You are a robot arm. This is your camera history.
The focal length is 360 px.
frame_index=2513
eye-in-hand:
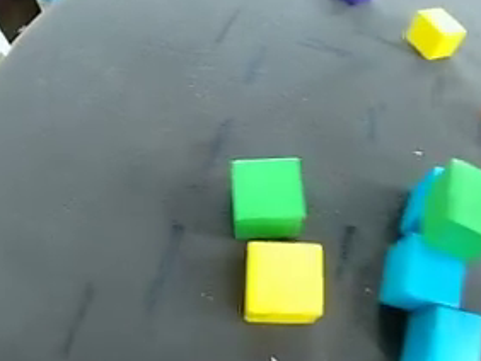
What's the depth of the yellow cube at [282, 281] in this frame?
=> roughly 13.9 centimeters
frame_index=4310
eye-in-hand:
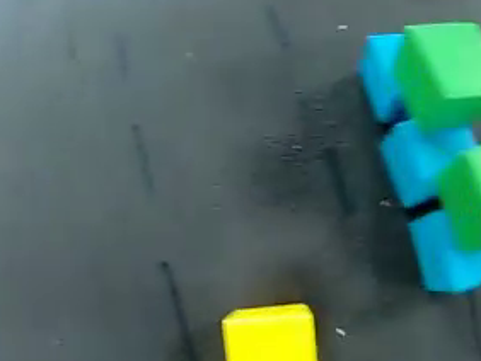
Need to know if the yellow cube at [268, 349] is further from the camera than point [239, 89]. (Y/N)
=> N
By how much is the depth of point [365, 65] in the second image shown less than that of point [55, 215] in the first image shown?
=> 3.4 centimeters
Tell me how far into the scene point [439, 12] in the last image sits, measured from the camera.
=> roughly 17.0 centimeters
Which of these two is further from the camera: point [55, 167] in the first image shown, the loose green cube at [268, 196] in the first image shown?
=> point [55, 167] in the first image shown
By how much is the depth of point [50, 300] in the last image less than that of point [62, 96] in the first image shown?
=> 6.9 centimeters
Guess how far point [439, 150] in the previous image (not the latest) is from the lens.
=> roughly 20.7 centimeters
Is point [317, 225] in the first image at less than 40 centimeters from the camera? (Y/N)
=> Y
